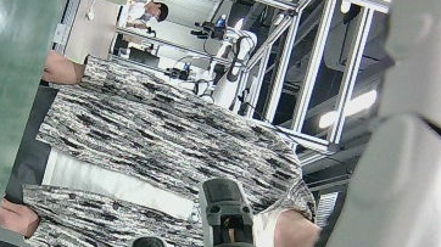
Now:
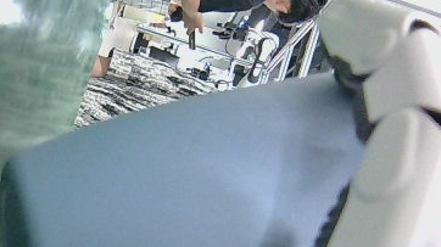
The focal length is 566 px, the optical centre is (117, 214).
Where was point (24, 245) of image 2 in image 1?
moved
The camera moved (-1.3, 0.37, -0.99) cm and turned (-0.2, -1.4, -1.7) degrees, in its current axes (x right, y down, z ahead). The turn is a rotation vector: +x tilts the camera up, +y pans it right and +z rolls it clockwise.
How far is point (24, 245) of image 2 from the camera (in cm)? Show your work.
Match in image 1: it moved, so can't triangulate
Estimated depth: about 15.7 cm
